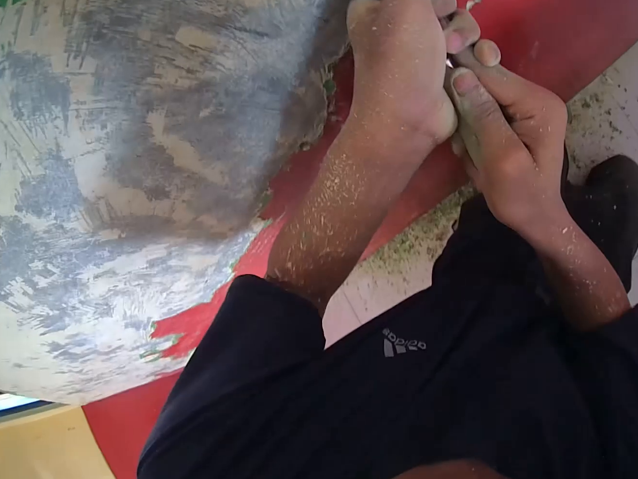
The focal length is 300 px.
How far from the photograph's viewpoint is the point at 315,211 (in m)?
0.225

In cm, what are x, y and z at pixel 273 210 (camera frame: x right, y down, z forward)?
(-5.7, -3.6, 37.0)

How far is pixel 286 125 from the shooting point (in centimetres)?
24.4

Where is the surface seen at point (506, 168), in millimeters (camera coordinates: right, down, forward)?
(94, -37, 125)

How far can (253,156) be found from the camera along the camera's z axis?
25.8cm

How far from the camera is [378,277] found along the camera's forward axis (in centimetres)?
107.0

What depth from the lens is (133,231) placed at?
0.819 feet

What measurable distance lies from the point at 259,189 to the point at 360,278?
87.1 cm

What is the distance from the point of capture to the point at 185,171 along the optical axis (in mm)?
226

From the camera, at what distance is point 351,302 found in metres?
1.199

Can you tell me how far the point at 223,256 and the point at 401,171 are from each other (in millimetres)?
325

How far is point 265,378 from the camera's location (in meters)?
0.205

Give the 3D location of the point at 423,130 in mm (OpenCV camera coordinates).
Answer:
(55, -59, 144)

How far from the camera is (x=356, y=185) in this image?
187 mm
